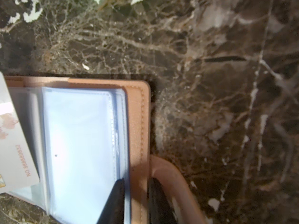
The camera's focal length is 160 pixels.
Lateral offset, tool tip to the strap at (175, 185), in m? 0.024 m to the right.
